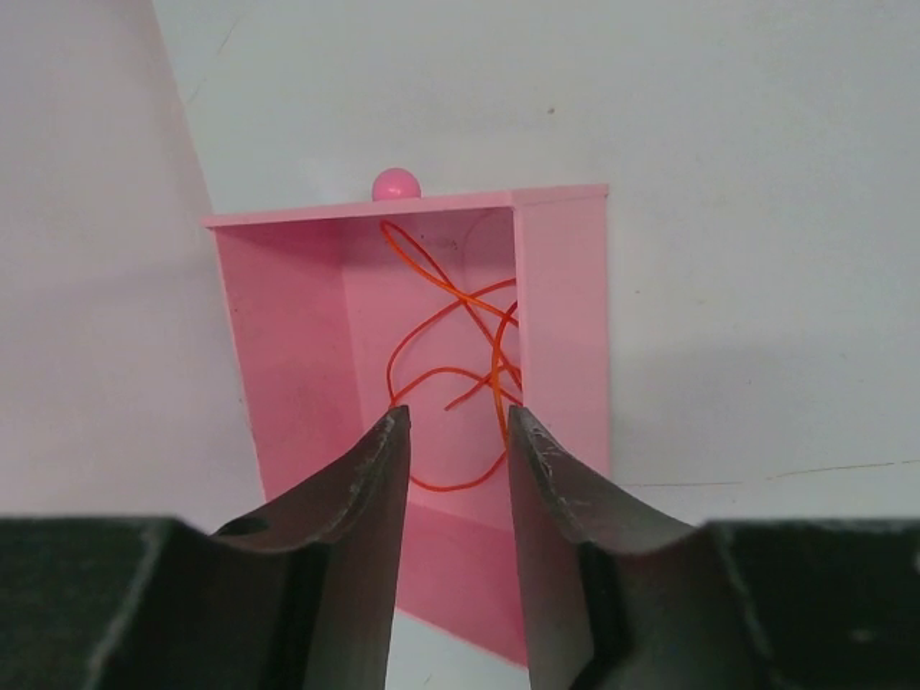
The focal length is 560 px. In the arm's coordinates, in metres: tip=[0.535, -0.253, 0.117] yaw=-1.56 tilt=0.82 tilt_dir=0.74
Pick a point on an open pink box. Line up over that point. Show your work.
Open pink box: at (561, 331)
Where the gripper would land: (545, 365)
Offset right in the picture: about 0.003 m
Offset up in the picture: about 0.012 m
Picture right, in the arm's axes = (cos(yaw), sin(yaw)) = (cos(-1.56), sin(-1.56)) = (0.011, -1.000)
Picture up, in the arm's axes = (-sin(yaw), cos(yaw)) = (1.000, 0.011)
Move = offset right * picture right + offset up * picture up = 0.003 * (0.011, -1.000) + 0.012 * (1.000, 0.011) = (0.012, -0.003) m
Goal = tip + move = (0.535, -0.253) + (0.012, -0.003) = (0.547, -0.256) m
Distance to move = sqrt(0.012^2 + (-0.003)^2) = 0.012 m
Lined up before the move (within 0.02 m)? 0.012 < 0.02, so yes
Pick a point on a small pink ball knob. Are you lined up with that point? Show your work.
Small pink ball knob: at (396, 184)
Where the gripper would land: (545, 365)
Offset right in the picture: about -0.069 m
Offset up in the picture: about 0.058 m
Picture right, in the arm's axes = (cos(yaw), sin(yaw)) = (cos(-1.56), sin(-1.56)) = (0.011, -1.000)
Picture up, in the arm's axes = (-sin(yaw), cos(yaw)) = (1.000, 0.011)
Move = offset right * picture right + offset up * picture up = -0.069 * (0.011, -1.000) + 0.058 * (1.000, 0.011) = (0.057, 0.070) m
Goal = tip + move = (0.535, -0.253) + (0.057, 0.070) = (0.592, -0.183) m
Distance to move = sqrt(0.057^2 + 0.070^2) = 0.090 m
Lined up (within 0.02 m)? 0.090 >= 0.02, so no
